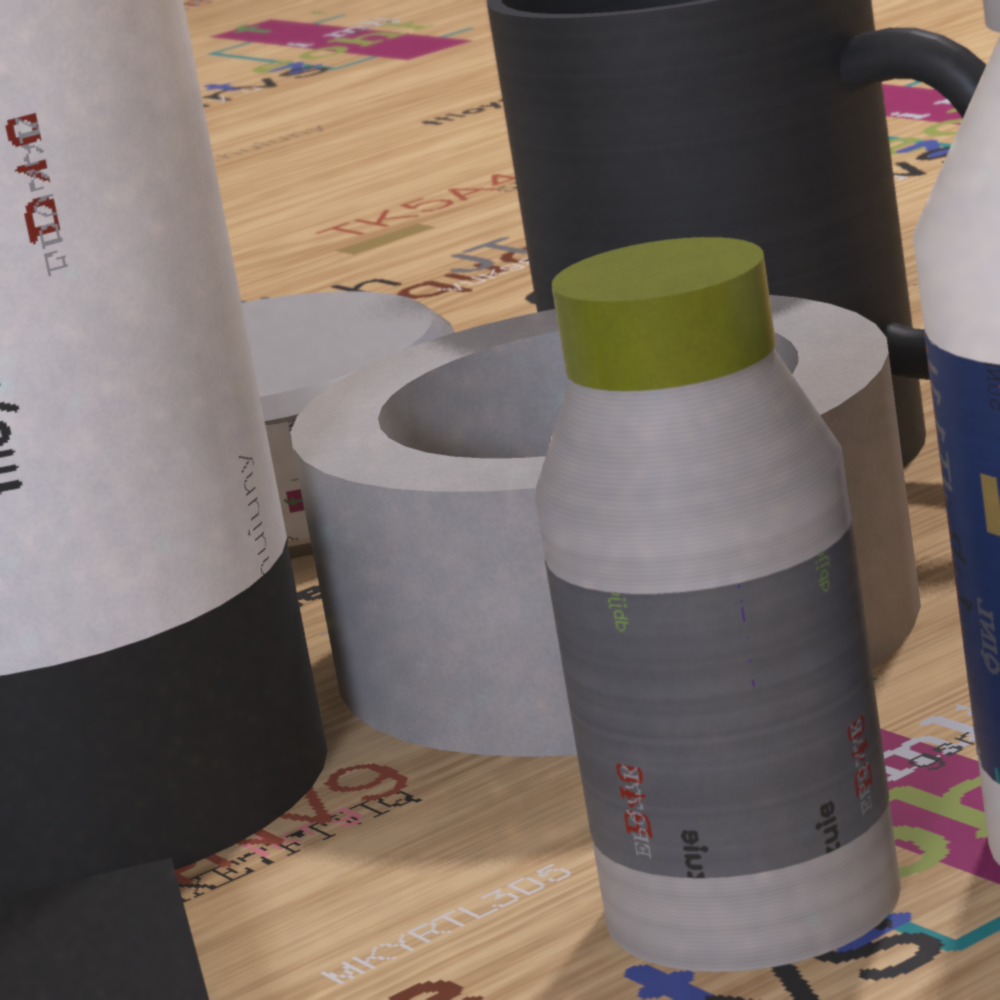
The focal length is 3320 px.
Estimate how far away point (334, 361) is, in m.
0.682
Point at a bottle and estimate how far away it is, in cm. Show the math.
Position in the image: (710, 620)
Edge pixels: (655, 242), (760, 968)
Size in the image = sqrt((760 - 655)^2 + (968 - 242)^2) = 734 px
True size: about 10.5 cm
Distance from the camera = focal length * true size / size in the image = 3320 * 10.5 / 734 = 47.5 cm
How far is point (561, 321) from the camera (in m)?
0.463
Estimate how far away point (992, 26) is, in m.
0.456
